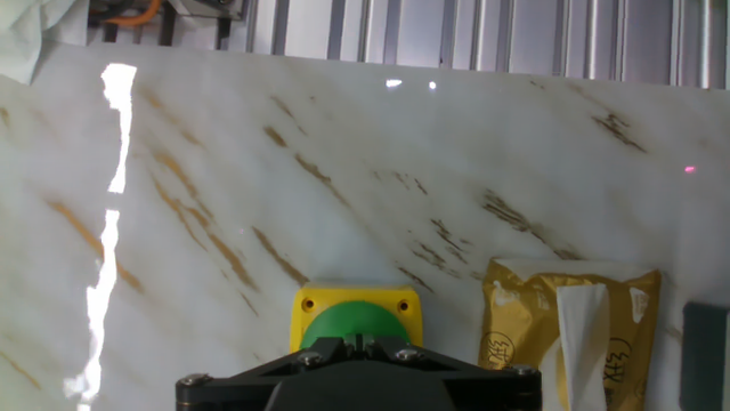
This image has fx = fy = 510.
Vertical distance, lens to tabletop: 0.356 m
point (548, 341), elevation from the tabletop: 0.057 m
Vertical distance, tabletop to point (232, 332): 0.000 m
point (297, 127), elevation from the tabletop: 0.000 m
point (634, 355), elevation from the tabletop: 0.054 m
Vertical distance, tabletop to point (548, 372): 0.059 m
